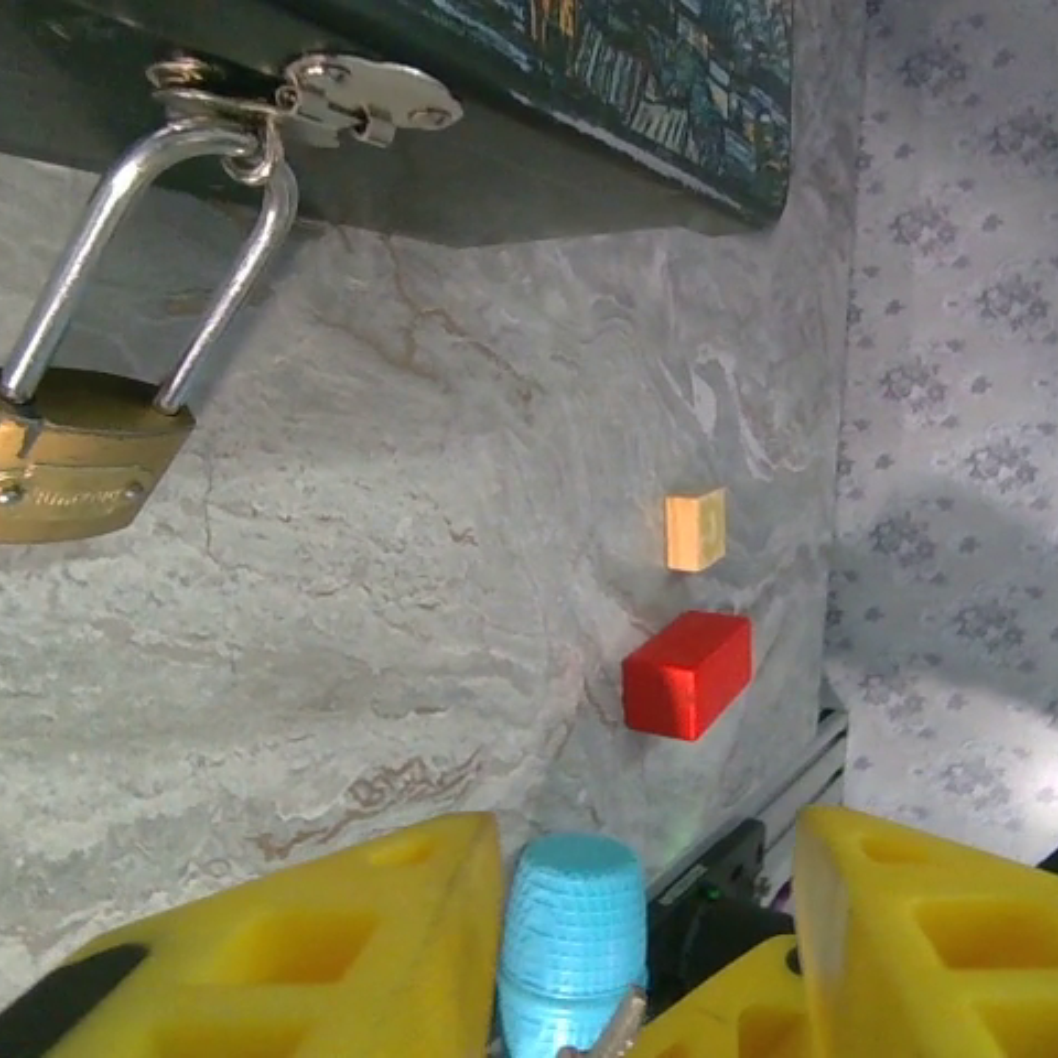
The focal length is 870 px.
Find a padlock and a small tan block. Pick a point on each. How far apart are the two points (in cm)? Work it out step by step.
Padlock: pixel (49, 452), depth ≈ 11.8 cm
Small tan block: pixel (695, 516), depth ≈ 34.4 cm
Difference in the image plane ≈ 10.6 cm
Depth difference = 34.4 - 11.8 = 22.6 cm
Total distance = sqrt(difference in the image plane^2 + depth difference^2) = sqrt(10.6^2 + 22.6^2) = 25.0 cm
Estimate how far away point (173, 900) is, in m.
0.166
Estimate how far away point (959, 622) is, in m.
0.634
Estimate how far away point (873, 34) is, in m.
0.650
